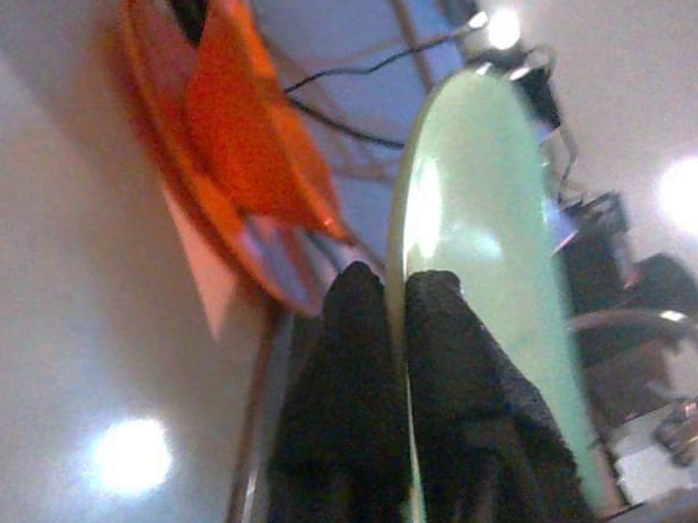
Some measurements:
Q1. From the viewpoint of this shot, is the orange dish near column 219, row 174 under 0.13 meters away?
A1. No.

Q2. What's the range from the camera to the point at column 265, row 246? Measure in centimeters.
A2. Its depth is about 31.1 centimeters.

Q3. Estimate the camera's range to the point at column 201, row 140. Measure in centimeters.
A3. Around 26.5 centimeters.

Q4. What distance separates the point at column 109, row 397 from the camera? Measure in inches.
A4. 5.1 inches, roughly.

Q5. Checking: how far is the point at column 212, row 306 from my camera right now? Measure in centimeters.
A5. Maybe 21.4 centimeters.

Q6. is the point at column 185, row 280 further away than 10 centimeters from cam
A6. Yes.

